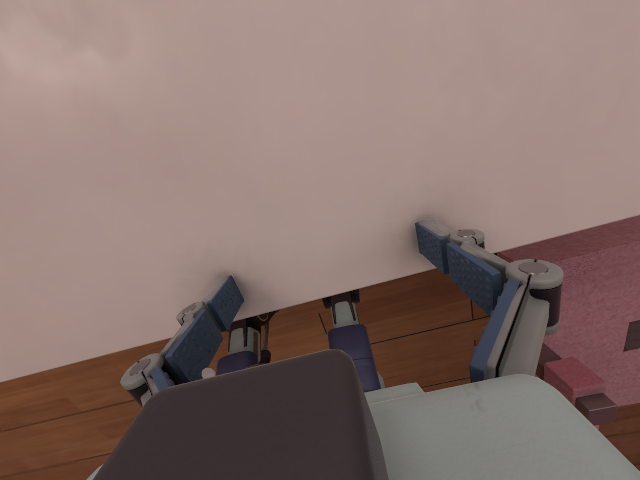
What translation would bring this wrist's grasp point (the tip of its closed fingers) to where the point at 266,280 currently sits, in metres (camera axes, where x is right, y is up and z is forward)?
(-0.044, -0.013, 0.005)

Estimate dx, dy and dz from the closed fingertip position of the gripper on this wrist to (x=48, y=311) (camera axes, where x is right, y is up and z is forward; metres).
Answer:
(-0.223, -0.040, 0.015)

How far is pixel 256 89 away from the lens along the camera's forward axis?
0.433 ft

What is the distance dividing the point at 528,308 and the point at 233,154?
0.162 metres

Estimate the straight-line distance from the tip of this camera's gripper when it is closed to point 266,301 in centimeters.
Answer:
5.7

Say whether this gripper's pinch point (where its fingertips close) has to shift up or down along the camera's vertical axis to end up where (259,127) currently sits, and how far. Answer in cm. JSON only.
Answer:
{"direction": "up", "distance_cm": 8.6}

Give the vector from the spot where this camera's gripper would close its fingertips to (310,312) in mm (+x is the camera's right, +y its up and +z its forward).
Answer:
(-52, -354, 1006)

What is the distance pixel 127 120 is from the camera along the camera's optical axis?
0.450ft

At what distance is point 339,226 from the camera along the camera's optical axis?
161 millimetres

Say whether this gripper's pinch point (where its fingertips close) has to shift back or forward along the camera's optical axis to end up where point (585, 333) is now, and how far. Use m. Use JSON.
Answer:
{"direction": "forward", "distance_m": 0.324}

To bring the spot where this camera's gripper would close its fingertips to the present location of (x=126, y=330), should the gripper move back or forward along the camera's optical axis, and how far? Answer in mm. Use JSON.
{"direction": "forward", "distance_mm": 22}

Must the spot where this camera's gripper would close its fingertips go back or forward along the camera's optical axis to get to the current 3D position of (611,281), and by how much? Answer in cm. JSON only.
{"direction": "forward", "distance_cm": 27.8}

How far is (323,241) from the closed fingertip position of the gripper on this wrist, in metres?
0.018

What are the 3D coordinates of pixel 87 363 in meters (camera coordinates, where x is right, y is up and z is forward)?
(-1.312, -0.697, 1.295)

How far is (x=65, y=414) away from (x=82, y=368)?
18.33 inches

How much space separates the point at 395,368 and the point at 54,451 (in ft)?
7.839

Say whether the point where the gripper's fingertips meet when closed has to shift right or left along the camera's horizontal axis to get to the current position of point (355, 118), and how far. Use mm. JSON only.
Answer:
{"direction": "right", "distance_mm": 18}

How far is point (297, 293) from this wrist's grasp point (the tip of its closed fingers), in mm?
33

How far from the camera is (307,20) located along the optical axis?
0.121m

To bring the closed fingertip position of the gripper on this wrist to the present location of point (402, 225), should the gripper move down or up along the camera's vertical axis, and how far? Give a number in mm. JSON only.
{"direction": "up", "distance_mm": 28}
